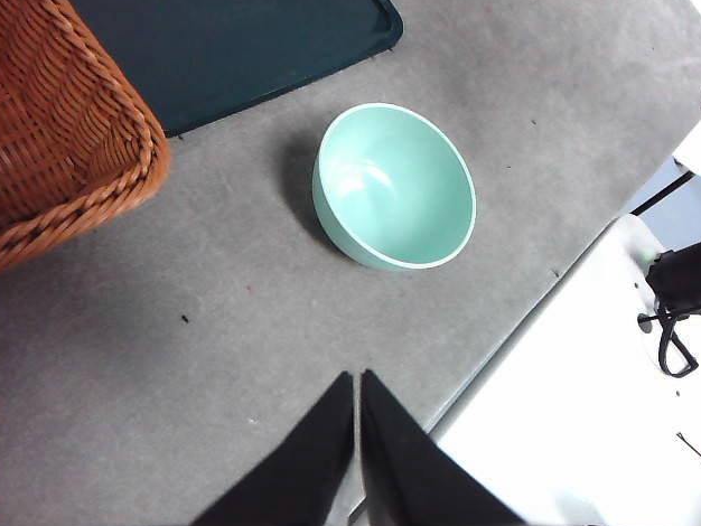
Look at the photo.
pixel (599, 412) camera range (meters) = 0.421
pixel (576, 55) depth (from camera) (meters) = 0.584
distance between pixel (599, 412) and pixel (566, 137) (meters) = 0.276
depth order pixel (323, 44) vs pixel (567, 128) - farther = pixel (567, 128)
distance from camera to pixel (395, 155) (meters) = 0.385
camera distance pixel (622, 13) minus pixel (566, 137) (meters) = 0.140
